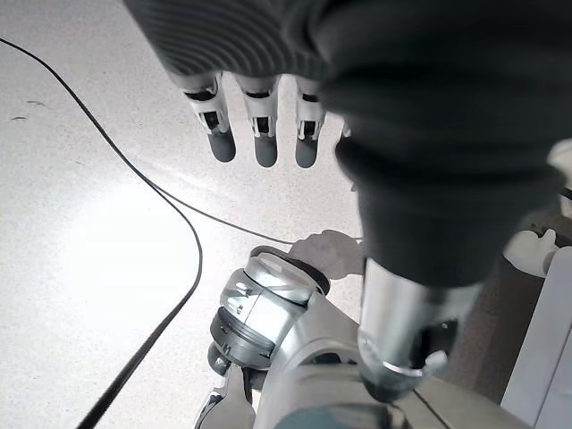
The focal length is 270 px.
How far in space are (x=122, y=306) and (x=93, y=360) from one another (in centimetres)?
13.4

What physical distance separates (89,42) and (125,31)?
0.081 metres

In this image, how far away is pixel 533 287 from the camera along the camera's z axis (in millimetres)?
691

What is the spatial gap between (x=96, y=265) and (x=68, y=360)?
217 millimetres

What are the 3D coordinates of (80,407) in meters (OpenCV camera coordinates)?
(-0.442, 0.380, 0.603)

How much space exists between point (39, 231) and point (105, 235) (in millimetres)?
138

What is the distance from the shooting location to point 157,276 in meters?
0.618

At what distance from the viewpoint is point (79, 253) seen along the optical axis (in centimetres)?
60.9

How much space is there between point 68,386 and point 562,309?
1.026m

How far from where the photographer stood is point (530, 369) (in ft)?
1.758

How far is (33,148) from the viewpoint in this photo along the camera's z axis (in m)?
0.606

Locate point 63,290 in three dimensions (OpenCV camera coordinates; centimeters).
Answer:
(-48.0, 12.5, 60.6)

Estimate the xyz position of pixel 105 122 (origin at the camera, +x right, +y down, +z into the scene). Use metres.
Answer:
(-0.394, -0.246, 0.616)

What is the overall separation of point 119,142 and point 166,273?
0.311 meters

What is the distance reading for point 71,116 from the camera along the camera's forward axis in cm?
61.1

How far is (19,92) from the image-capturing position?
1.982ft

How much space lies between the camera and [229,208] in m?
0.641

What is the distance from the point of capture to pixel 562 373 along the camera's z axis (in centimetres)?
48.1
